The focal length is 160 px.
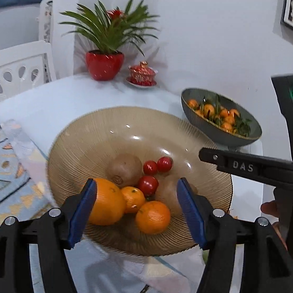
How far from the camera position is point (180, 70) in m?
0.563

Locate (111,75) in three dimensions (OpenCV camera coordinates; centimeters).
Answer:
(-13.5, -28.0, 59.1)

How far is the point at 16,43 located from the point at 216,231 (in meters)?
1.217

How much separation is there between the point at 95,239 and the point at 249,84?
59.7 cm

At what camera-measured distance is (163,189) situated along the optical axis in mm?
220

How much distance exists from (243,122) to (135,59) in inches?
19.74

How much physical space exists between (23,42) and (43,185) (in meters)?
1.057

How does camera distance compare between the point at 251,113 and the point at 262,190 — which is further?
the point at 251,113

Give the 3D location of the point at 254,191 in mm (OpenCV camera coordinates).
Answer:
(253, 106, 308)

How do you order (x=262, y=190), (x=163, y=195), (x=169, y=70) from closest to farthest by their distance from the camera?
(x=163, y=195), (x=262, y=190), (x=169, y=70)

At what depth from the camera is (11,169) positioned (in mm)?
207

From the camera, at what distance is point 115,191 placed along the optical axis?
180 millimetres

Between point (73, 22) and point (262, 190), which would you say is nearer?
point (262, 190)

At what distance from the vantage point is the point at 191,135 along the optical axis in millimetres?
310

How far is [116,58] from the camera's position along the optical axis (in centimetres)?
53.5

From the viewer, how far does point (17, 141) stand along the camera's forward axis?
252 millimetres

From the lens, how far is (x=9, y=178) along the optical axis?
195 millimetres
